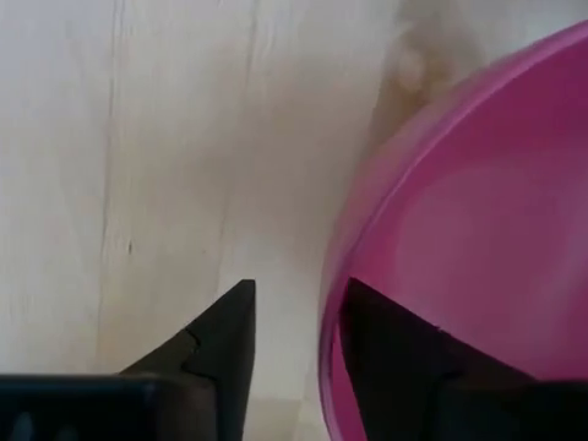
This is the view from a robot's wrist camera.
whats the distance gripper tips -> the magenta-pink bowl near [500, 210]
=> 3.7 inches
